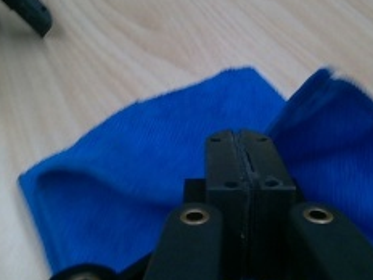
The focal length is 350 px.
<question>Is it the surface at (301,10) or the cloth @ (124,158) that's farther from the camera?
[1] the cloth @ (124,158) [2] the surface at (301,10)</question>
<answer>2</answer>
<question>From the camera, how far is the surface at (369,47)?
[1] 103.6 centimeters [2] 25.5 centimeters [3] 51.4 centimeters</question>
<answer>2</answer>
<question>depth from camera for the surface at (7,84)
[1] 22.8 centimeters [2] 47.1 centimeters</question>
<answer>1</answer>
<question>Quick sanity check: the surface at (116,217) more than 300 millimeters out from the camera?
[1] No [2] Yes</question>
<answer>1</answer>
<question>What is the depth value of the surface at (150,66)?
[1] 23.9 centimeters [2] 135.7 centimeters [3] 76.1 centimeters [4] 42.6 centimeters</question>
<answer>1</answer>
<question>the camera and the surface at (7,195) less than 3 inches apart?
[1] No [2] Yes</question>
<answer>1</answer>
